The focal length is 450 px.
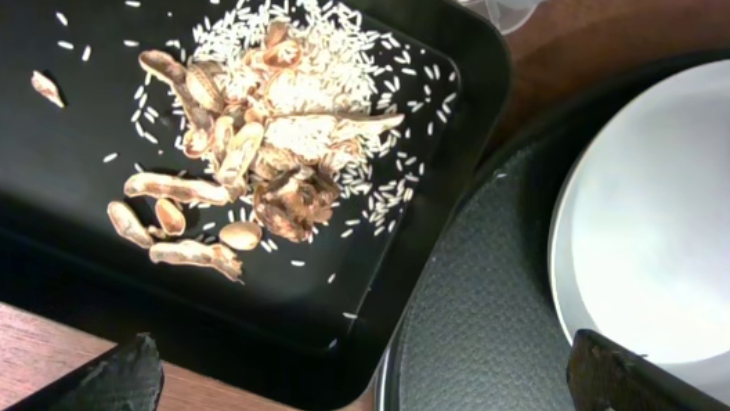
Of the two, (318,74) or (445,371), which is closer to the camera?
(318,74)

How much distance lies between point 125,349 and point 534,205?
0.20m

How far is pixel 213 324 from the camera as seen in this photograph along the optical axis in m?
0.23

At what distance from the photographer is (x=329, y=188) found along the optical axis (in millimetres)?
204

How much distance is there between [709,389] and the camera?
254 millimetres

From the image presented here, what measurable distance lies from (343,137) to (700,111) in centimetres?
18.8

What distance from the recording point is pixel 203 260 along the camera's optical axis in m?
0.22

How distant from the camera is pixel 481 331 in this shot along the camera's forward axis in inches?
9.68

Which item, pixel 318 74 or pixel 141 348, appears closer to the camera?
pixel 141 348

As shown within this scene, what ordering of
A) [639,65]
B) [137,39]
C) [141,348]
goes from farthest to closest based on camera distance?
[639,65] > [137,39] > [141,348]

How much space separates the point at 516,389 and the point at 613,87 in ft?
0.56

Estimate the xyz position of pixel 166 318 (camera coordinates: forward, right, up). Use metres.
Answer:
(0.219, -0.096, -0.055)

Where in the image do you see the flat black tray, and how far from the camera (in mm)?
(8,31), 203 mm

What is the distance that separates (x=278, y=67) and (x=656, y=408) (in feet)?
0.62

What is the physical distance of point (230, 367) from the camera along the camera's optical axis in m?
0.21

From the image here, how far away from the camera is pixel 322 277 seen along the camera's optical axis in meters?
0.23

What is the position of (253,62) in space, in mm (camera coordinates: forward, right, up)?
(208, -52, 66)

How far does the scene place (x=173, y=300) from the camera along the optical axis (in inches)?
8.96
